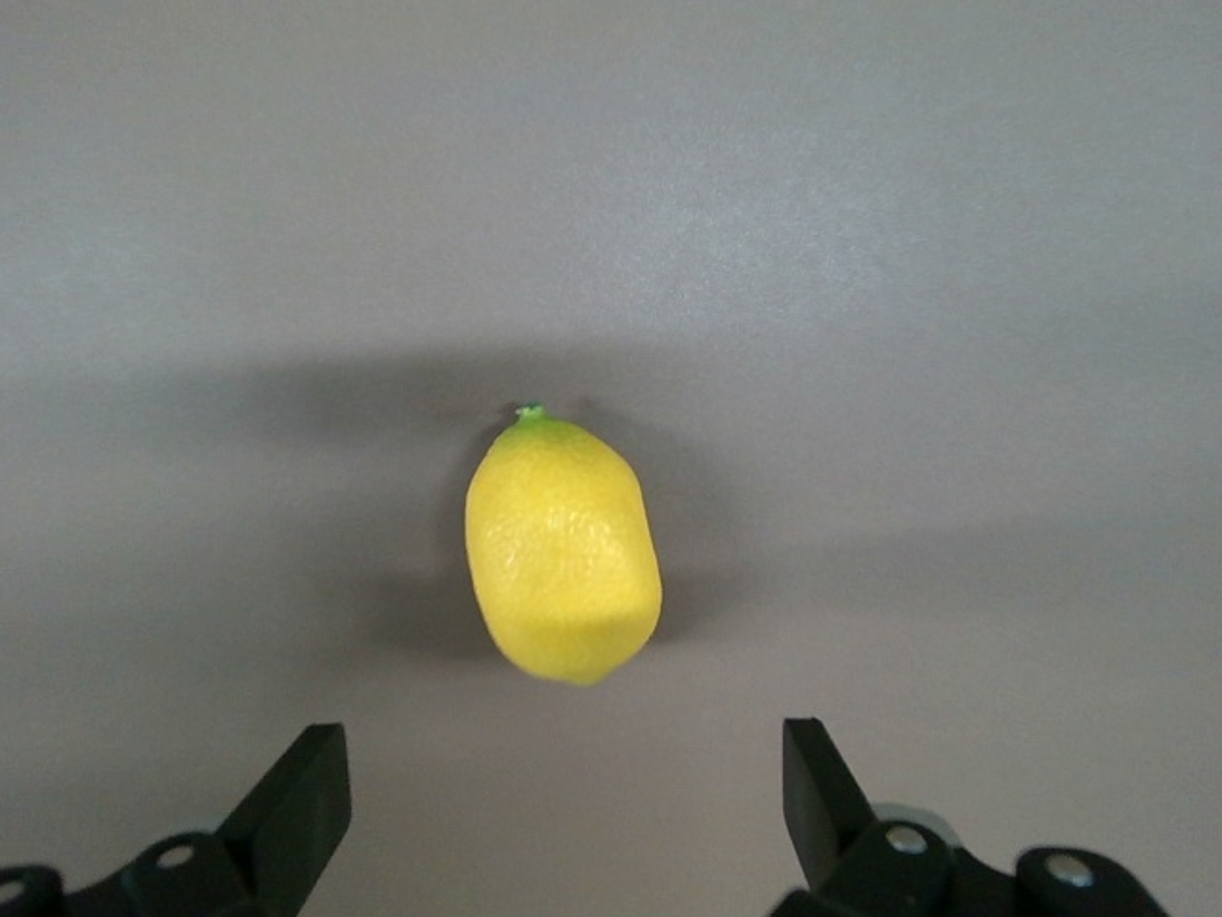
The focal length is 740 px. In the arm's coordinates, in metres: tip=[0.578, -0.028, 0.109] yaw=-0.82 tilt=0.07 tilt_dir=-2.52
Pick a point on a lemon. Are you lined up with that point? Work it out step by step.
Lemon: at (564, 551)
Spot straight below the gripper: (579, 623)
Error right in the image: about -0.004 m
Error up in the image: about 0.023 m
Image right, in the arm's axes = (cos(yaw), sin(yaw)) = (cos(-0.82), sin(-0.82)) = (0.682, -0.731)
Image up, in the arm's axes = (-sin(yaw), cos(yaw)) = (0.731, 0.682)
Move = error right * image right + error up * image up = -0.004 * (0.682, -0.731) + 0.023 * (0.731, 0.682) = (0.014, 0.019) m
Goal = tip + move = (0.578, -0.028) + (0.014, 0.019) = (0.592, -0.009) m
Distance to move = sqrt(0.014^2 + 0.019^2) = 0.024 m
Lined up (within 0.02 m)? 0.024 >= 0.02, so no
